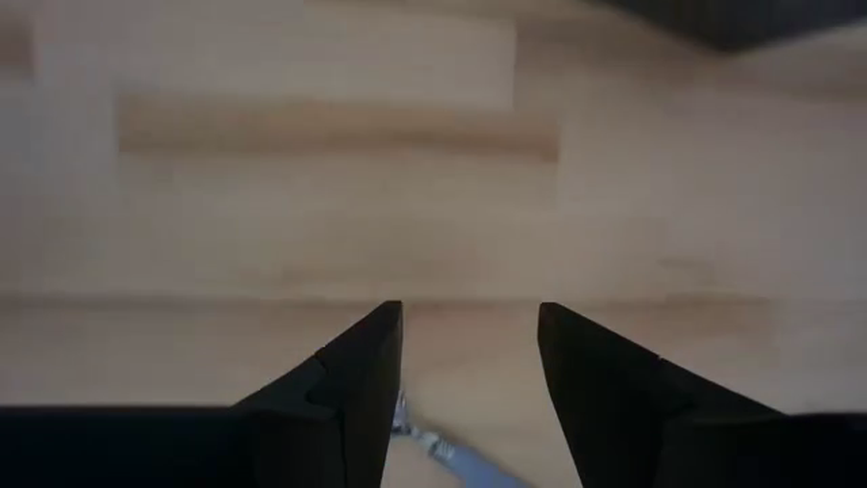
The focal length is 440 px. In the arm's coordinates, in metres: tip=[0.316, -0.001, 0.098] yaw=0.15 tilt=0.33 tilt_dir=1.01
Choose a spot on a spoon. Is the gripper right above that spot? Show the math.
Spoon: at (436, 449)
Spot straight below the gripper: (408, 265)
Offset right in the picture ≈ 0.013 m
Offset up in the picture ≈ -0.096 m
Picture right, in the arm's axes = (cos(yaw), sin(yaw)) = (cos(0.15), sin(0.15)) = (0.989, 0.149)
Picture up, in the arm's axes = (-sin(yaw), cos(yaw)) = (-0.149, 0.989)
Move = offset right × picture right + offset up × picture up = 0.013 × (0.989, 0.149) + (-0.096) × (-0.149, 0.989) = (0.027, -0.093) m
New position = tip + move = (0.316, -0.001) + (0.027, -0.093) = (0.343, -0.094) m
Length of the move = √(0.027² + (-0.093)²) = 0.097 m
Lined up (within 0.02 m)? 0.097 ≥ 0.02, so no
